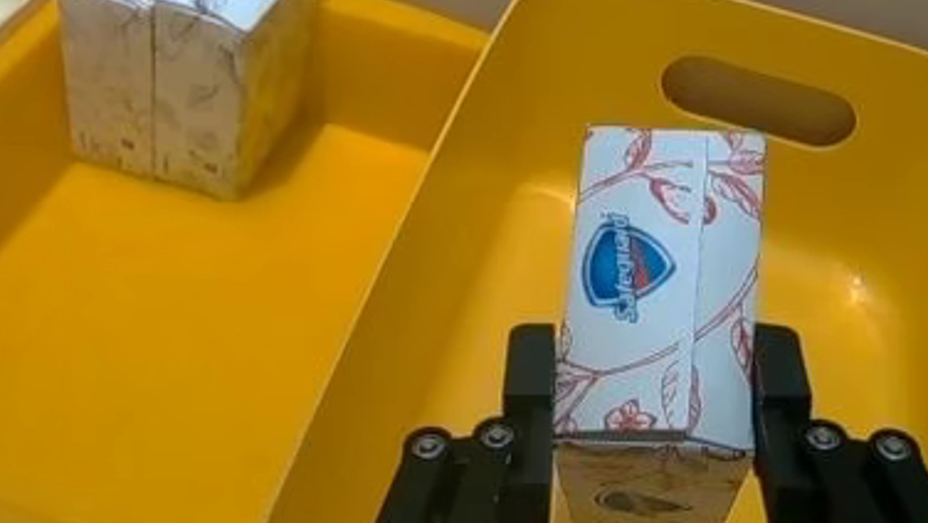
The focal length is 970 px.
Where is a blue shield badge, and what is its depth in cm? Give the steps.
Pixel: (625, 270)
Opposite edges: (593, 304), (647, 234)
Apparent size = √((647 - 593)² + (304 - 234)²) = 88 px
Actual size ≈ 1.5 cm
Depth = focal length · actual size / apparent size = 970 · 1.5 / 88 = 16.5 cm
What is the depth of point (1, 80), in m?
0.34
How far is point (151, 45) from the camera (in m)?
0.35
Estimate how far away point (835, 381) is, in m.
0.41
